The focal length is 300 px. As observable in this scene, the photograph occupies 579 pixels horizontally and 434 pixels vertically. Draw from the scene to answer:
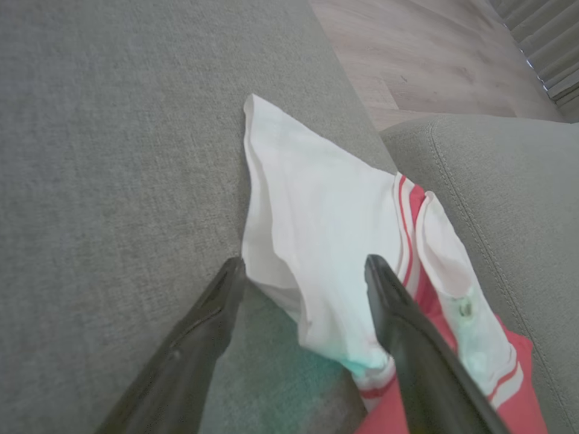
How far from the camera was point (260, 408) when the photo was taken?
0.310ft

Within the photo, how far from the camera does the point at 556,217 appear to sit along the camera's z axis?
0.360 metres

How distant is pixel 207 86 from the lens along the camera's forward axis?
0.149 m

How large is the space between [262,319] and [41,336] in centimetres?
6.5

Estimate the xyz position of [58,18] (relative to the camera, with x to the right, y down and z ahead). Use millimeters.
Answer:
(-94, -81, 126)

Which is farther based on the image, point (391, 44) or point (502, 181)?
point (391, 44)

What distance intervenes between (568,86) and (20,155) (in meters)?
3.571

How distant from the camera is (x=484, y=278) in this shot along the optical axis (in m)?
0.309

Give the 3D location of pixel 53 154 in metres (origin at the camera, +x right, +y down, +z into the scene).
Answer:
(-0.078, -0.020, 0.100)

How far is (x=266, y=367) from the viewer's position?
102mm

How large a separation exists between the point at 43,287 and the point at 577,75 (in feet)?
11.785

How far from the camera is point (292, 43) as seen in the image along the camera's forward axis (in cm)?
21.5

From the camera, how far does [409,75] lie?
120.2 centimetres

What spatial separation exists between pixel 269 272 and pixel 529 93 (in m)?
2.868

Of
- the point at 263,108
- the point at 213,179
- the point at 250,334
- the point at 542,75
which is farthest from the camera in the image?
the point at 542,75

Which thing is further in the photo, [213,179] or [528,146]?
[528,146]

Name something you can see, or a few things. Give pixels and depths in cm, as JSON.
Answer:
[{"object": "small tag", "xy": [464, 308], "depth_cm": 12.8}]

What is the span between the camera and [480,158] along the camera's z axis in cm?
35.4
